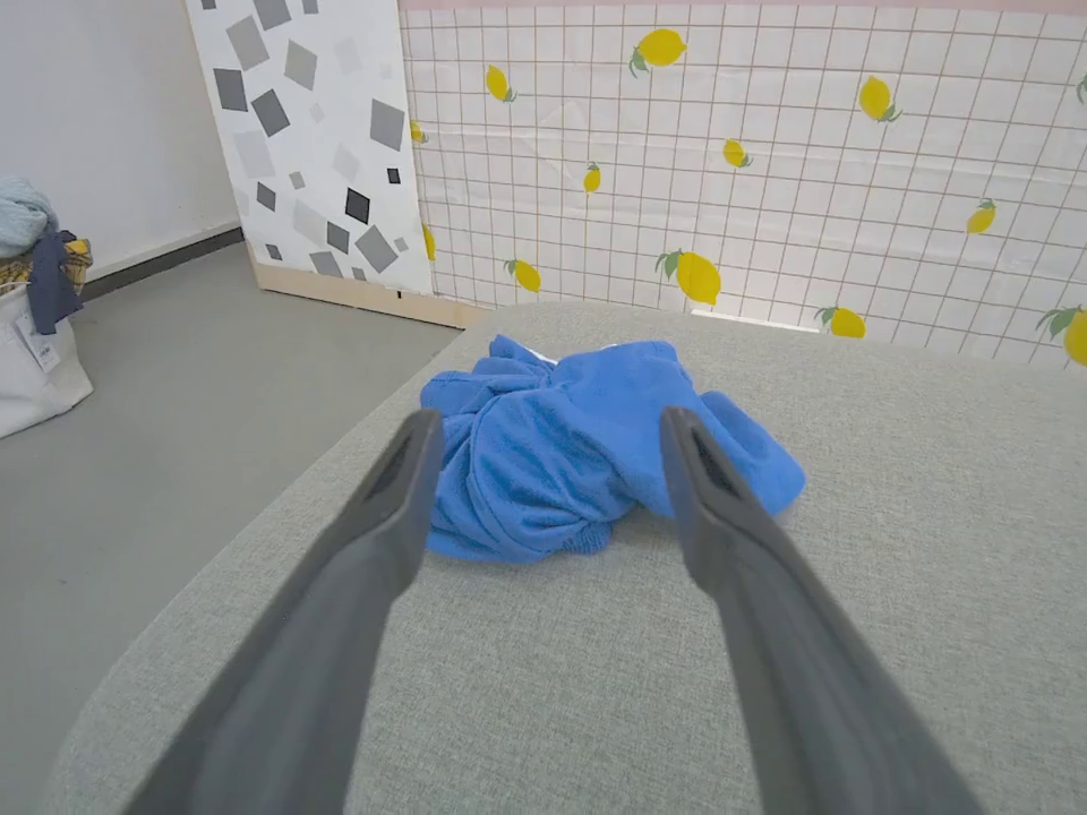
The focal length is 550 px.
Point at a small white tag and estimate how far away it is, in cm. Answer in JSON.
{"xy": [36, 341], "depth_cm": 97.0}
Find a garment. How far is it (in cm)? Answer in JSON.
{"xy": [555, 460], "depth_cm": 25.0}
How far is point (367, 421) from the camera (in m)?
0.400
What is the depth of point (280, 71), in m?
1.096
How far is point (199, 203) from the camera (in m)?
1.653
